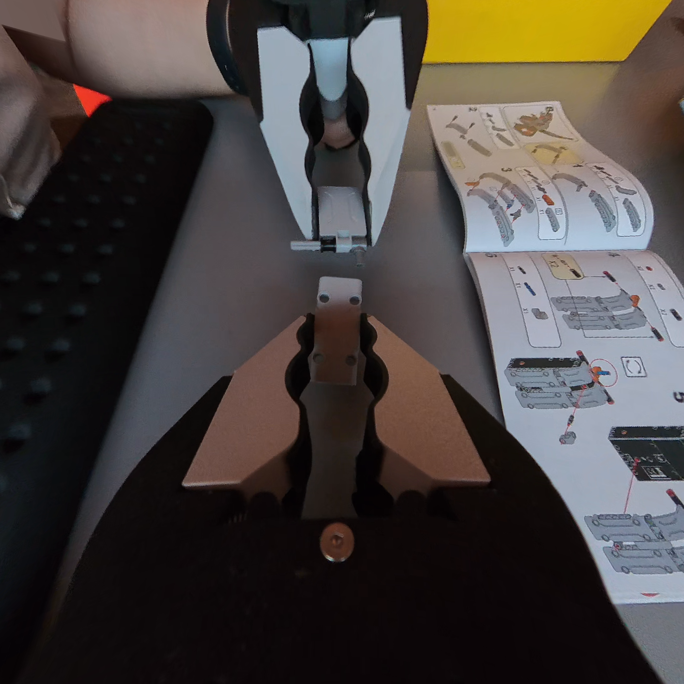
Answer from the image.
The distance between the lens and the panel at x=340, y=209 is 15 cm.
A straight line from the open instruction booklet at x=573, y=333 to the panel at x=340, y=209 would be 15 cm long.
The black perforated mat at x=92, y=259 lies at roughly 17 cm from the camera.
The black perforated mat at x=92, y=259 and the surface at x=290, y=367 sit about 16 cm from each other.
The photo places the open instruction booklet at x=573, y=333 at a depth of 17 cm.
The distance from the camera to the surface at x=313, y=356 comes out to 14 cm.
